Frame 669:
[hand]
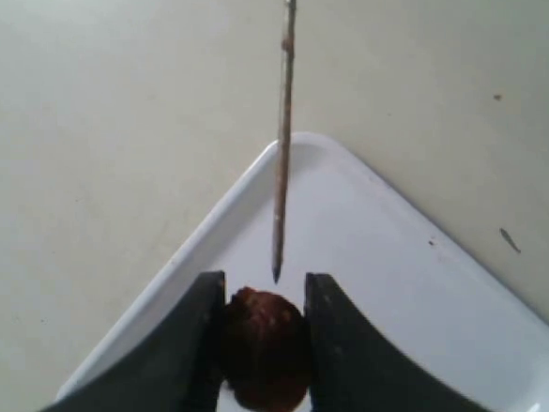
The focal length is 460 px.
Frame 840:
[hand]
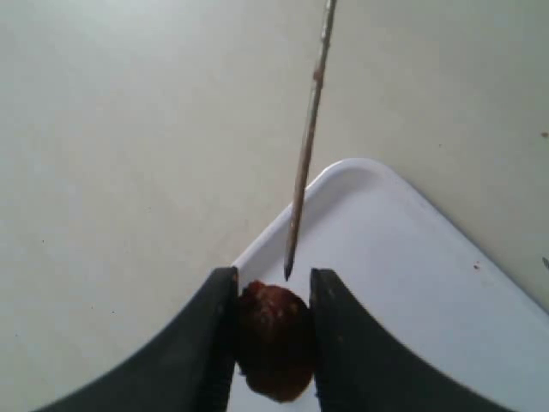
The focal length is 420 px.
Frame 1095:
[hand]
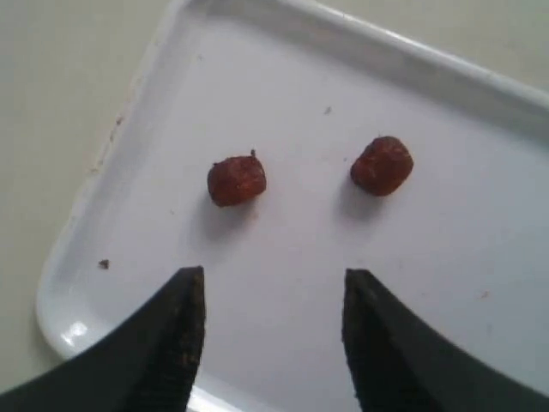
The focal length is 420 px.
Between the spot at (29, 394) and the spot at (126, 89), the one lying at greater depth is the spot at (126, 89).
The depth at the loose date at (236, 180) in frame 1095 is 177mm.
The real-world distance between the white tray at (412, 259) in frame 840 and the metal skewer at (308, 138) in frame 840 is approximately 95mm.
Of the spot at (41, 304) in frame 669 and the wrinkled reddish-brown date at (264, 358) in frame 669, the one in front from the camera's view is the wrinkled reddish-brown date at (264, 358) in frame 669.
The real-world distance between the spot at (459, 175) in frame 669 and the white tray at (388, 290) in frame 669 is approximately 68mm.
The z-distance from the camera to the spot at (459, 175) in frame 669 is 231mm.
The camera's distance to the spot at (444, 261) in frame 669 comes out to 234mm.
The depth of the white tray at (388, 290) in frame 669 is 244mm.
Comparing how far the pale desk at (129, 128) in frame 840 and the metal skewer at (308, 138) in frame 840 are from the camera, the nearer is the metal skewer.
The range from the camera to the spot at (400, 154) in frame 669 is 239mm.
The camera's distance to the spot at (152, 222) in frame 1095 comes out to 200mm.
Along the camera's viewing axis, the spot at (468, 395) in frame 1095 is 63mm out.
